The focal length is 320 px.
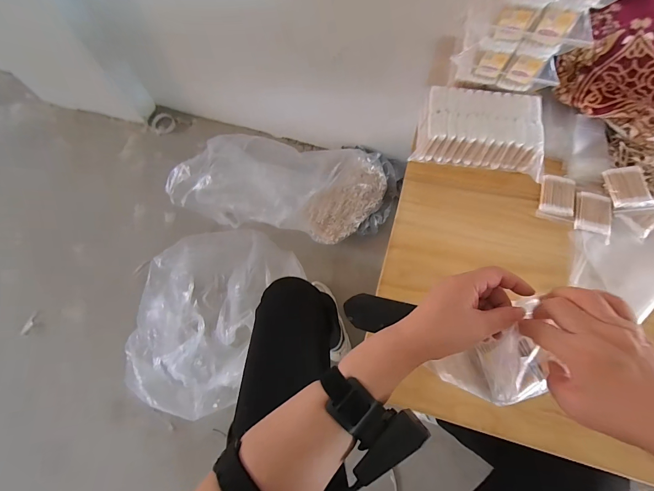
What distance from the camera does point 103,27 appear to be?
3.490 feet

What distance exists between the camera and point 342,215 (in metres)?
1.045

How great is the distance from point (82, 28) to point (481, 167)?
1317 mm

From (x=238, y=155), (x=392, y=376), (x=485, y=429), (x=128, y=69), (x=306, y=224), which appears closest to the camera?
(x=392, y=376)

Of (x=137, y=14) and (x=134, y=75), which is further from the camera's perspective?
(x=134, y=75)

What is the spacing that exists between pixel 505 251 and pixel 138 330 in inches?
37.33

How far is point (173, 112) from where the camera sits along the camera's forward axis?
131.6 centimetres

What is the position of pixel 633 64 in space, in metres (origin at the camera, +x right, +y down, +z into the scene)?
(0.544, -0.321, 0.562)

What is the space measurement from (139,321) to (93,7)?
1.009 m

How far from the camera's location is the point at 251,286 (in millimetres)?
946

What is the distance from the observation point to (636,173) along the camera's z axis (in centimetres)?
56.2

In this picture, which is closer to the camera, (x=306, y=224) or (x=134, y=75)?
(x=306, y=224)

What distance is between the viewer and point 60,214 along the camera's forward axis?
1.248 meters

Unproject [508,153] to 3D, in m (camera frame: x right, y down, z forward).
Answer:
(0.326, -0.166, 0.568)

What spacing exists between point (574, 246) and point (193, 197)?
3.224 ft

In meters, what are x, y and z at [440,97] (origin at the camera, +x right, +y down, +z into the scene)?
(0.208, -0.271, 0.582)

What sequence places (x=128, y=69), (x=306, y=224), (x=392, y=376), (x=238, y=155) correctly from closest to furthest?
(x=392, y=376) < (x=238, y=155) < (x=306, y=224) < (x=128, y=69)

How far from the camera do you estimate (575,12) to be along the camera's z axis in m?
0.452

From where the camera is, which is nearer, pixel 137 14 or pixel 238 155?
pixel 238 155

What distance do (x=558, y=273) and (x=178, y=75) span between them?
4.505ft

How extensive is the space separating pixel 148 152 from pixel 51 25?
457 mm

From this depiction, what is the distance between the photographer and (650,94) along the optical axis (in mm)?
566

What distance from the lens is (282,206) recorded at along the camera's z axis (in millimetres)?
962
